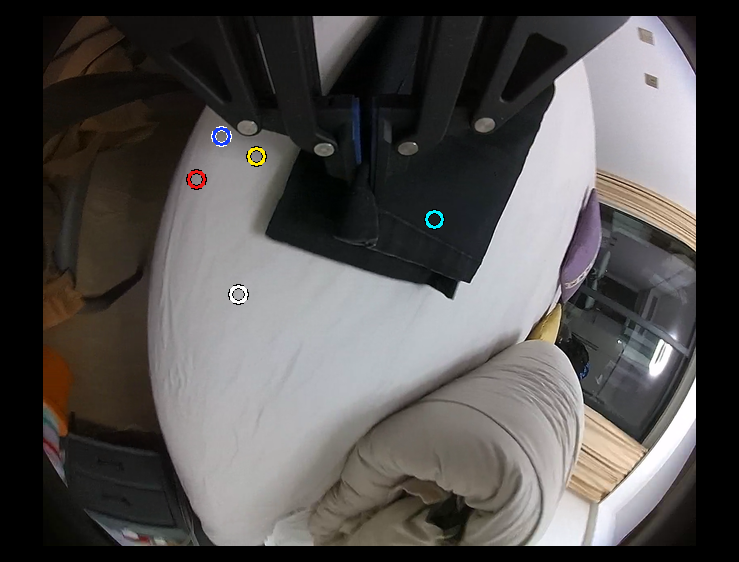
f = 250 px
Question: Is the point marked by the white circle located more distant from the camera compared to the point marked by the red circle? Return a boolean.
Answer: True

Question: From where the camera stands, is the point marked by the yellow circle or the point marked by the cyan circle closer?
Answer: The point marked by the yellow circle.

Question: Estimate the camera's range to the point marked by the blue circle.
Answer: 3.3 in.

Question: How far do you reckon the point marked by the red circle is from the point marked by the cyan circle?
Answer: 5.5 in.

